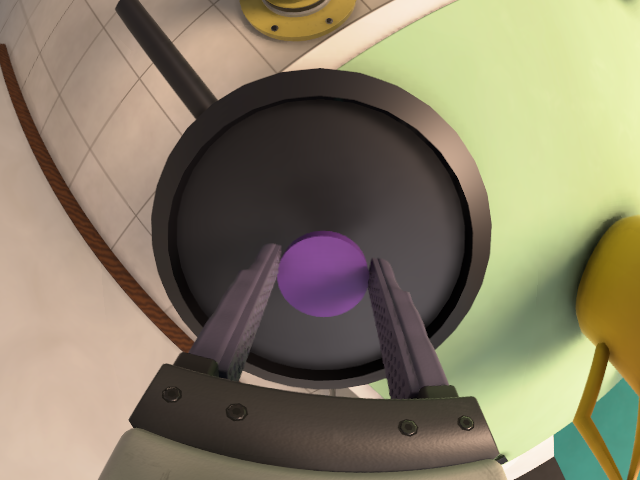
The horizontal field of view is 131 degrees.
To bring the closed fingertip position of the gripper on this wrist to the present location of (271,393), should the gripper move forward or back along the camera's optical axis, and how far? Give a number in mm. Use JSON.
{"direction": "back", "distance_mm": 112}

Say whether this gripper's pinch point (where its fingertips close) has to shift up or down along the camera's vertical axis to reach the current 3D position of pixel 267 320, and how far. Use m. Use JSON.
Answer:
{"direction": "down", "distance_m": 0.058}

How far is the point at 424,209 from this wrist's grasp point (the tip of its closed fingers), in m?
0.089

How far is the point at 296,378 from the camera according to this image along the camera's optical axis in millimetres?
243

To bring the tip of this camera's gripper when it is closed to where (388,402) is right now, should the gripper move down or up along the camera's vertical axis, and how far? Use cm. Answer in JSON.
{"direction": "down", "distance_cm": 2.3}

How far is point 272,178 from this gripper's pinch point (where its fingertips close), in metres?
0.075

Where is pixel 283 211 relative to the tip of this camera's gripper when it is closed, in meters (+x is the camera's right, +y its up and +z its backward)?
(-0.030, 0.036, -0.037)

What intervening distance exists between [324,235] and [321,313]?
0.168 ft

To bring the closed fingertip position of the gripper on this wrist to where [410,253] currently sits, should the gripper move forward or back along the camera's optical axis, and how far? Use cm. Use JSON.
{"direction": "forward", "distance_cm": 4.4}

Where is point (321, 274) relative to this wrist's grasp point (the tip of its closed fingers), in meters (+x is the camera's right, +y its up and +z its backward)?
(-0.002, -0.006, 0.007)

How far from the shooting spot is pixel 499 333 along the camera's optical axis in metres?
0.294

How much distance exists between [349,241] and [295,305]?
0.171 feet

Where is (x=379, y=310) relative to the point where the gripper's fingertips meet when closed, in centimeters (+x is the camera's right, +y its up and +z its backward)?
(2.5, -1.9, 4.1)

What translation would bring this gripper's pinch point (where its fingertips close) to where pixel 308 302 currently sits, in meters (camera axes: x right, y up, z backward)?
(-0.010, -0.024, 0.000)

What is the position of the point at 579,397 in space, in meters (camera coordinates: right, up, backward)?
(0.605, -0.367, -0.371)

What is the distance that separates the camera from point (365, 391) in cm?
34.2

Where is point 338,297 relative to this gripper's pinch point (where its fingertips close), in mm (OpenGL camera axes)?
(8, -20, 2)

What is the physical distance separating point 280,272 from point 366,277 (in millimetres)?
50

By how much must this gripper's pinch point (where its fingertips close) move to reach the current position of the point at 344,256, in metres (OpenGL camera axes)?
(0.011, 0.005, 0.012)

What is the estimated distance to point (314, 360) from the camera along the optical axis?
25.3cm
